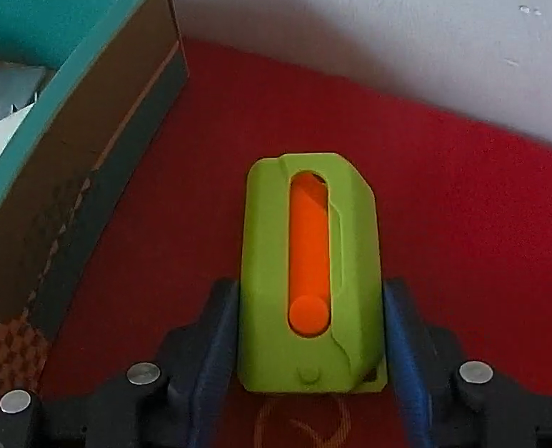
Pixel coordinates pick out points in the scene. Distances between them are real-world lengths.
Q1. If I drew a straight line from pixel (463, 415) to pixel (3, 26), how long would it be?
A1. Taking depth into account, pixel (463, 415) and pixel (3, 26) are 29.8 cm apart.

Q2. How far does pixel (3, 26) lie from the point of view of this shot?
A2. In this image, the depth of pixel (3, 26) is roughly 21.8 cm.

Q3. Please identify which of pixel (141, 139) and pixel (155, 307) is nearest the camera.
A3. When pixel (141, 139) and pixel (155, 307) are compared by distance to the camera, the closer is pixel (155, 307).

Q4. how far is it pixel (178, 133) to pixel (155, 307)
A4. The Euclidean distance from pixel (178, 133) to pixel (155, 307) measures 8.3 cm.

